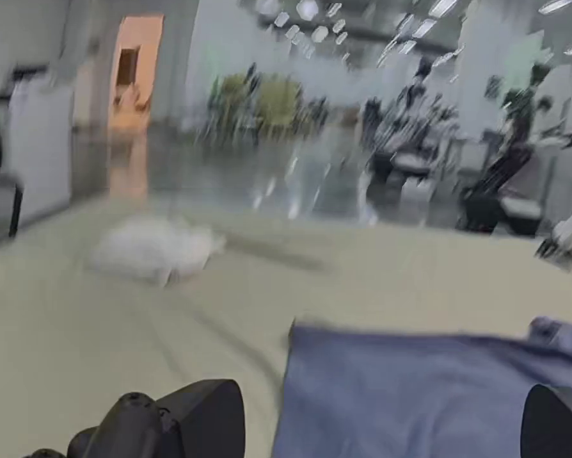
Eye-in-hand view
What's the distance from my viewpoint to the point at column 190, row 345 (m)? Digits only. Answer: 0.539
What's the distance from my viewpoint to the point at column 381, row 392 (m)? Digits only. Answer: 0.456
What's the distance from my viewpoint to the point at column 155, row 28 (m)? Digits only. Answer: 6.463
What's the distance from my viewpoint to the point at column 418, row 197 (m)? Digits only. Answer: 3.592
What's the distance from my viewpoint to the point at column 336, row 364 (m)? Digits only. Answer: 0.512
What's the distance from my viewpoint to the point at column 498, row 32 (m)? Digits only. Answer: 4.969
